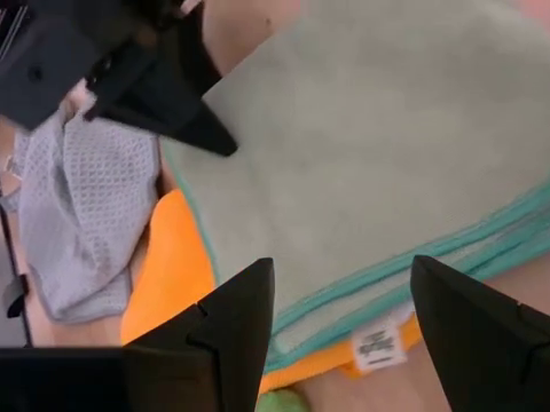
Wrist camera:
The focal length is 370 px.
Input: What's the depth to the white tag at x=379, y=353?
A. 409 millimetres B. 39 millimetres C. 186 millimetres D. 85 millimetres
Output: C
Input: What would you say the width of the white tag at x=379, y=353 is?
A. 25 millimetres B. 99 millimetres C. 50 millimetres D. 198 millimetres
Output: A
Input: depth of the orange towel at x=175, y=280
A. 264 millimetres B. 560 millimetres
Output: A
